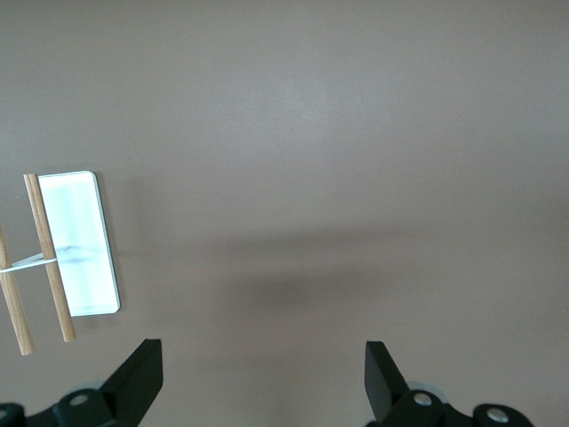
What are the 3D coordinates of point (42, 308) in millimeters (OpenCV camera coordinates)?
(-428, 159, 596)

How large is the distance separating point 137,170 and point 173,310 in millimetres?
240

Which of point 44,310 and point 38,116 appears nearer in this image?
point 38,116

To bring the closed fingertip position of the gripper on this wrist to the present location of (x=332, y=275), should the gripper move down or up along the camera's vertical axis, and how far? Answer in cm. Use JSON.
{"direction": "down", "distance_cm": 3.2}

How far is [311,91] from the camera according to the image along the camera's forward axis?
20.27 inches

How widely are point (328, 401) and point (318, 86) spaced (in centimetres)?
52.6

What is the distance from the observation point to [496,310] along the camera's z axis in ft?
1.833

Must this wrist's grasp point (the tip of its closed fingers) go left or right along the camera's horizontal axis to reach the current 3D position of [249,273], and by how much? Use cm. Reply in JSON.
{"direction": "left", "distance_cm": 5.2}

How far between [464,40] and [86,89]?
57.1cm

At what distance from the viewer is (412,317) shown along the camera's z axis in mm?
567

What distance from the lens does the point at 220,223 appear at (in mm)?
556

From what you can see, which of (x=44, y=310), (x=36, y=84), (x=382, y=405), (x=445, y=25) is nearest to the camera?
(x=382, y=405)

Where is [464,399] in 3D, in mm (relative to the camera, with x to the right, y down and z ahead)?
(305, 314, 588)

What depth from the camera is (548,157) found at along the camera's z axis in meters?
0.515

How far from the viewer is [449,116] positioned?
51.2cm

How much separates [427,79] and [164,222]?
461 mm

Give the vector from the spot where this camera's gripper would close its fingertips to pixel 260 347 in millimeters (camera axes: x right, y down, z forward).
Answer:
(-35, 160, 425)

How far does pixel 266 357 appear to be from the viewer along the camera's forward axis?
591 millimetres

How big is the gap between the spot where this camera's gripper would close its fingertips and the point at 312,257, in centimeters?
39.7

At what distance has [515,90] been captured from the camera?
50.1cm

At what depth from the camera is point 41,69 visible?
1.733 feet

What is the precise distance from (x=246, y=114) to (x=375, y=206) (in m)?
0.245

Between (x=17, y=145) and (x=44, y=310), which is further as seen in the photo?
(x=44, y=310)

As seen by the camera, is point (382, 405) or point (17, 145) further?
point (17, 145)

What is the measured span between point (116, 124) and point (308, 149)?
1.000ft

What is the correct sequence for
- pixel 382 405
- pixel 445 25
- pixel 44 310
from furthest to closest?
pixel 44 310, pixel 445 25, pixel 382 405

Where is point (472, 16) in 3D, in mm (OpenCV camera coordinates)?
(264, -287, 487)
